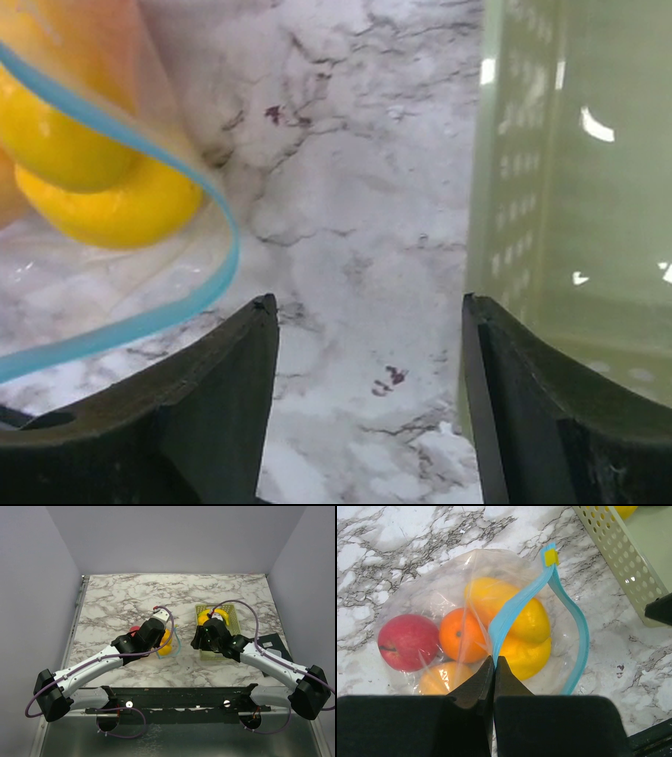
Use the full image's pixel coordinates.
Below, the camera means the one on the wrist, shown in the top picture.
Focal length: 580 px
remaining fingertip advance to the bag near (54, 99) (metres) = 0.060
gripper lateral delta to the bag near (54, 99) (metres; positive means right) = -0.096
